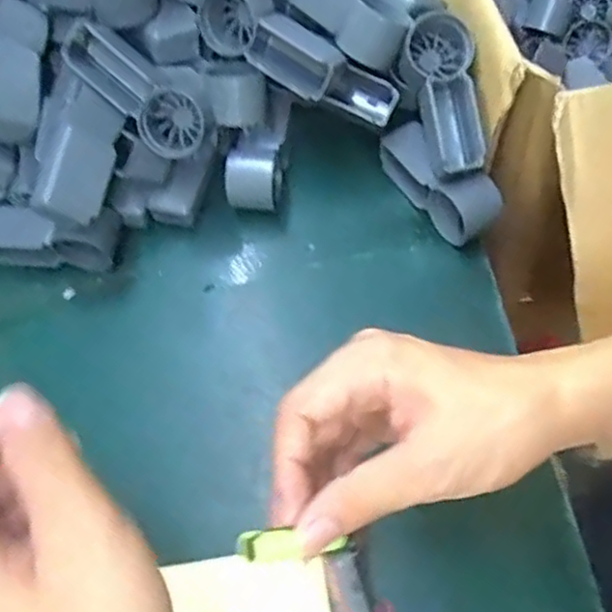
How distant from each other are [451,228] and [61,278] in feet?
0.85

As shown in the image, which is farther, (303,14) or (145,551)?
(303,14)

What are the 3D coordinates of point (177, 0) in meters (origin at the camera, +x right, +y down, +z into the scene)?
(-0.082, -0.194, 0.434)

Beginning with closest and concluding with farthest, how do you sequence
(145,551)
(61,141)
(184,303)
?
(145,551) < (61,141) < (184,303)

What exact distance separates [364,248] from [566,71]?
0.769 feet

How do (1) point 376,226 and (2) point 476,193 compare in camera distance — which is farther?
(1) point 376,226

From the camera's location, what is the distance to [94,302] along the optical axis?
44.9cm

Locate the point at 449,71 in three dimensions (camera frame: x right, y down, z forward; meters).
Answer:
(0.091, -0.149, 0.435)

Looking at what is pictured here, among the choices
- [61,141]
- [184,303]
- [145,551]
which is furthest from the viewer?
[184,303]

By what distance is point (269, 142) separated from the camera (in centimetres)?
45.6

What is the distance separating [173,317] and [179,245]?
0.05 meters

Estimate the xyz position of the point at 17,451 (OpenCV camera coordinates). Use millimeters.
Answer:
(-102, 52, 243)

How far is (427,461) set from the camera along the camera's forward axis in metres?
0.28

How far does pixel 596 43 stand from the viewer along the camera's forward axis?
0.63 m

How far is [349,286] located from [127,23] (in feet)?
0.69

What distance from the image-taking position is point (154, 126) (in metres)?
0.43

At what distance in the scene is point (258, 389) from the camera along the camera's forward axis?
42.9 centimetres

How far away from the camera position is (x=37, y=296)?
45.2cm

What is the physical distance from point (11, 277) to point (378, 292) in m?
0.24

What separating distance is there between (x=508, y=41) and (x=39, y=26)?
289mm

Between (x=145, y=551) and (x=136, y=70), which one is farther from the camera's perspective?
(x=136, y=70)

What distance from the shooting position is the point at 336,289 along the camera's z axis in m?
0.45

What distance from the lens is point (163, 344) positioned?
43.6 cm
